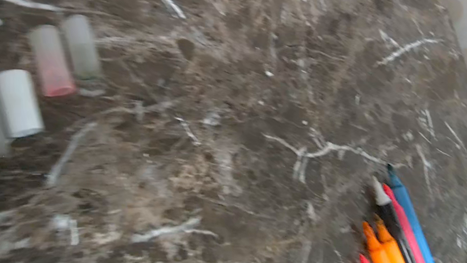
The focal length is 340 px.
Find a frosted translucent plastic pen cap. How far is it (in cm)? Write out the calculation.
Position in the image: (12, 82)
Edge pixels: (9, 70), (27, 135)
Size in pixels = √((27 - 9)² + (135 - 70)²) = 67 px
True size ≈ 3.3 cm
Distance = focal length × true size / size in pixels = 340 × 3.3 / 67 = 16.7 cm
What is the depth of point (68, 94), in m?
0.20
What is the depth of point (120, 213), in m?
0.20
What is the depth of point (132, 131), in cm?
22.2
